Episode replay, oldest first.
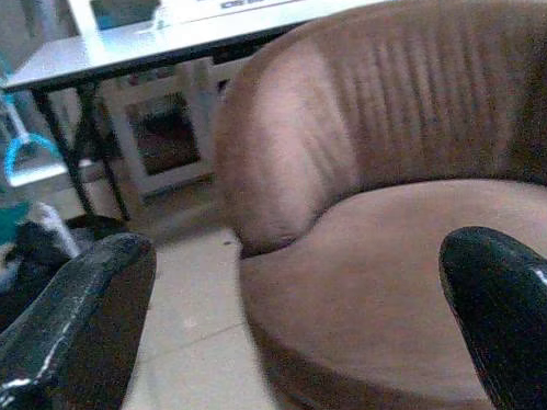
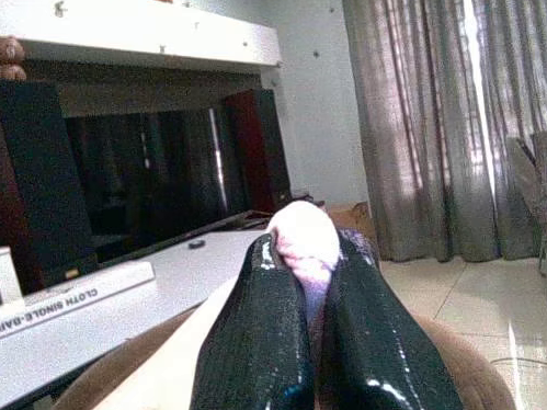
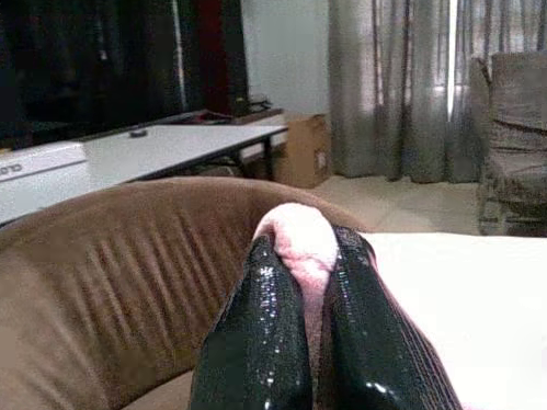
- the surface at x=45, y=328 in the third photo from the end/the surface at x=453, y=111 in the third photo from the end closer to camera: the surface at x=45, y=328 in the third photo from the end
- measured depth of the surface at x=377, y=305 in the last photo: 6.9cm
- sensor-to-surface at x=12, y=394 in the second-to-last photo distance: 75.5cm
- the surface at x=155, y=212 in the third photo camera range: 88.6cm
